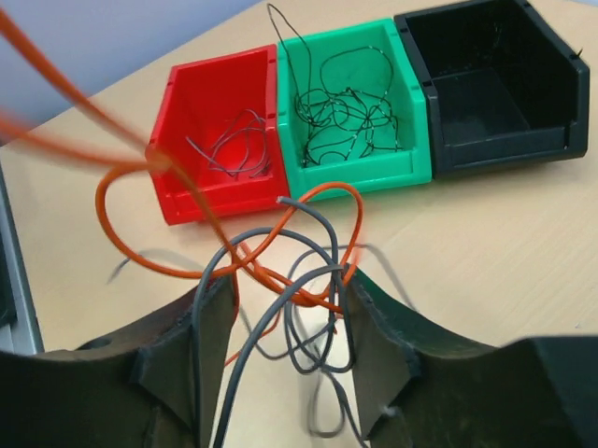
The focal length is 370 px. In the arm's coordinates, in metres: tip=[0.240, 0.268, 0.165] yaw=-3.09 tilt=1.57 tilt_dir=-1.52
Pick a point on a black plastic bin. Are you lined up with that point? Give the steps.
Black plastic bin: at (505, 86)
Where the gripper would land, going straight down: (334, 381)
Offset right in the image ≈ 0.202 m
Offset up in the image ≈ 0.276 m
Image right, in the arm's axes = (cos(yaw), sin(yaw)) = (cos(-3.09), sin(-3.09)) = (-0.999, -0.052)
Image up, in the arm's axes = (-sin(yaw), cos(yaw)) = (0.052, -0.999)
Move = offset right * image right + offset up * image up = 0.202 * (-0.999, -0.052) + 0.276 * (0.052, -0.999) = (-0.187, -0.286) m
Target = tip + move = (0.240, 0.268) + (-0.187, -0.286) = (0.053, -0.018) m
Length of the move = sqrt((-0.187)^2 + (-0.286)^2) = 0.342 m
Lined up (within 0.02 m)? 0.342 >= 0.02, so no
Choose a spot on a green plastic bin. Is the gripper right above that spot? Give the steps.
Green plastic bin: at (364, 70)
Where the gripper would land, going straight down: (334, 381)
Offset right in the image ≈ 0.061 m
Offset up in the image ≈ 0.305 m
Image right, in the arm's axes = (cos(yaw), sin(yaw)) = (cos(-3.09), sin(-3.09)) = (-0.999, -0.052)
Image up, in the arm's axes = (-sin(yaw), cos(yaw)) = (0.052, -0.999)
Move = offset right * image right + offset up * image up = 0.061 * (-0.999, -0.052) + 0.305 * (0.052, -0.999) = (-0.045, -0.308) m
Target = tip + move = (0.240, 0.268) + (-0.045, -0.308) = (0.195, -0.040) m
Length of the move = sqrt((-0.045)^2 + (-0.308)^2) = 0.311 m
Lined up (within 0.02 m)? 0.311 >= 0.02, so no
